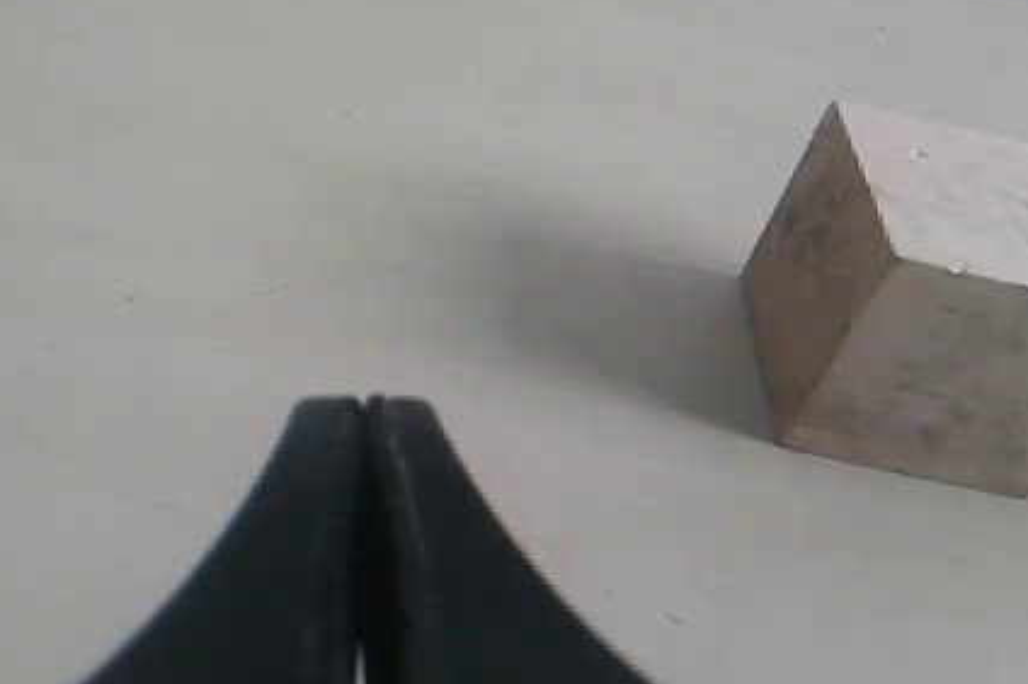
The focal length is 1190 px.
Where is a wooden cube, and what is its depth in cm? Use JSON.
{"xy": [944, 282], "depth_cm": 31.0}
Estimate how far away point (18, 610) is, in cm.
27.9
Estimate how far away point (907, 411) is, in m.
0.338
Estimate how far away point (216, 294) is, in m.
0.370
